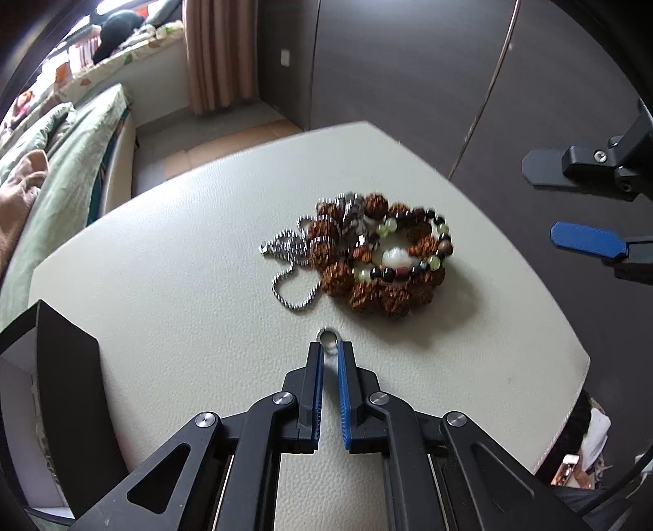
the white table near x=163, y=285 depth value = 0.14 m
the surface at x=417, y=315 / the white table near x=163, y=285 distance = 0.16 m
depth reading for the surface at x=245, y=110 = 1.19 m
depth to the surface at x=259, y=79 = 1.15 m
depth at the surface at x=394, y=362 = 0.13 m
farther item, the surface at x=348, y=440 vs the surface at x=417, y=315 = the surface at x=417, y=315
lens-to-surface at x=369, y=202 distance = 0.16 m
